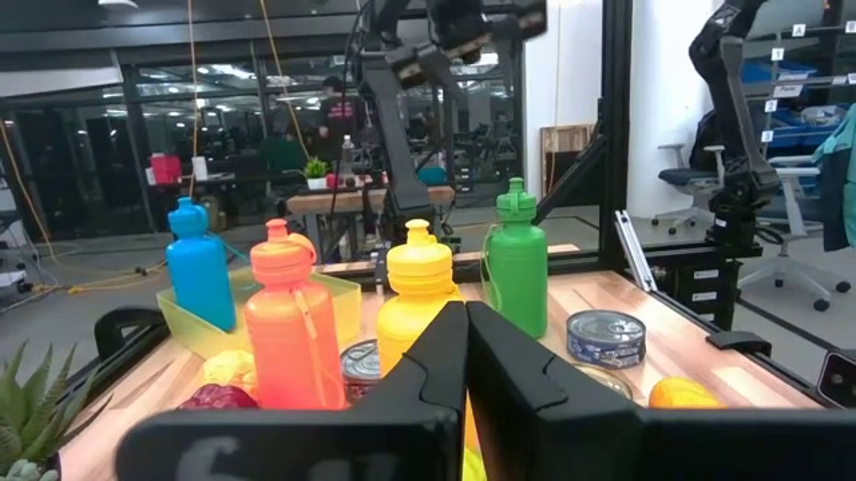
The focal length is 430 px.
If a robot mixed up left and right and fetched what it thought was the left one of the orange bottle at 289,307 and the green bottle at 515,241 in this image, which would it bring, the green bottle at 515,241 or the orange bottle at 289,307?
the green bottle
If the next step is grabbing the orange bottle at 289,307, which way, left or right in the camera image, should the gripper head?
left
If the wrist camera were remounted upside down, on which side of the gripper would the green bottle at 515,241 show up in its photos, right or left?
left
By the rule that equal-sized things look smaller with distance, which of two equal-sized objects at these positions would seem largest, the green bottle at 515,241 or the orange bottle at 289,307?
the orange bottle
